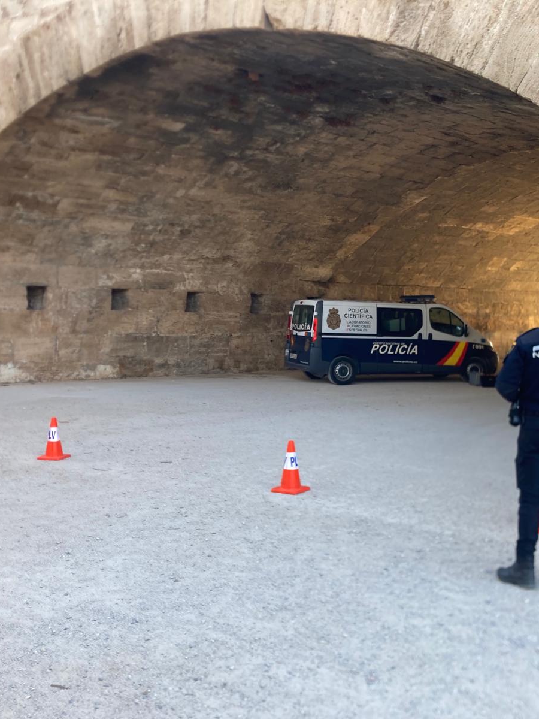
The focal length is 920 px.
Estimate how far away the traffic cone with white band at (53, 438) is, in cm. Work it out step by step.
Opposite edges: (53, 416), (53, 460)
True size ≈ 39.2 cm
Apparent size = 460 - 416 = 44 px
Distance from the camera = focal length × true size / apparent size = 920 × 39.2 / 44 = 819.6 cm
